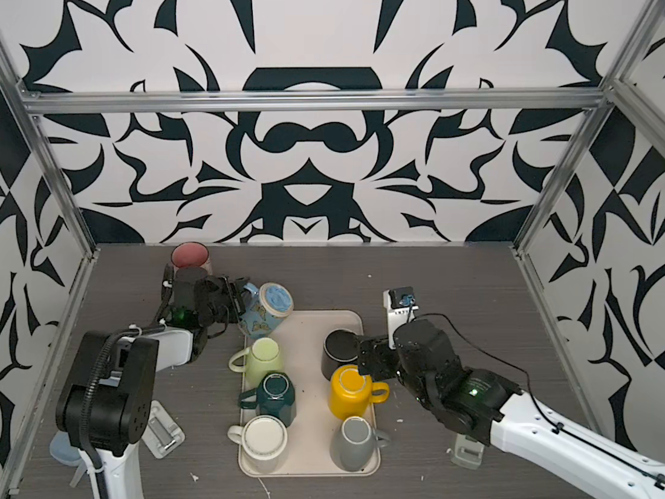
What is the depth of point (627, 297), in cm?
89.4
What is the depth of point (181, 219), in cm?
121.4
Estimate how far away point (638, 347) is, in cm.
87.5
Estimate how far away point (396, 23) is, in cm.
85.5
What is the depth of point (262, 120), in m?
1.012
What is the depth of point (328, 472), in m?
0.858
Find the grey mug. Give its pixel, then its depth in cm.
(352, 444), 79.1 cm
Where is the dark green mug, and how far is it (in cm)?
(275, 395), 83.7 cm
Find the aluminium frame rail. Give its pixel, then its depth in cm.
(33, 100), 93.9 cm
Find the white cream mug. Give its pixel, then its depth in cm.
(262, 440), 81.5 cm
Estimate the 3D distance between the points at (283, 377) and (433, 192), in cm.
63.3
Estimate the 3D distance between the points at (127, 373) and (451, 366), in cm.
40.8
